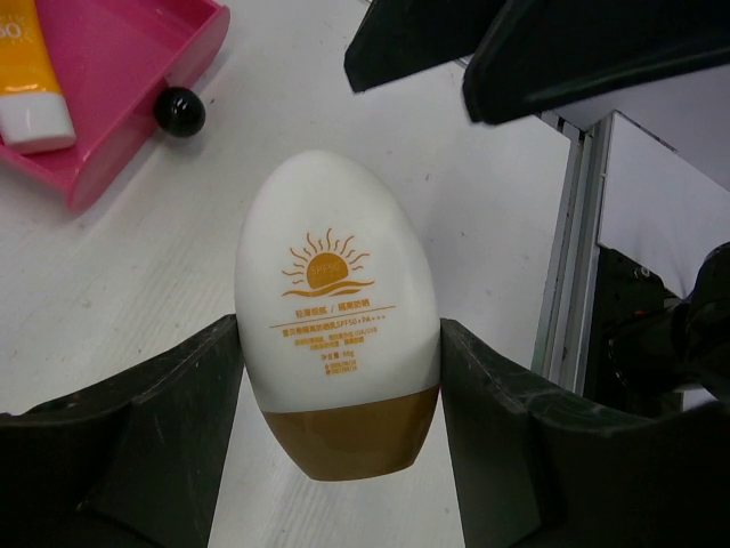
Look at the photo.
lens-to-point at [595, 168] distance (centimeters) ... 46.2
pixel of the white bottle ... [337, 228]
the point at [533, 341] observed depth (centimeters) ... 34.7
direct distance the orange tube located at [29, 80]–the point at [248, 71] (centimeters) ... 14.5
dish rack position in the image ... not in this picture
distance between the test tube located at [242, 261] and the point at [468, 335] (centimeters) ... test tube not visible
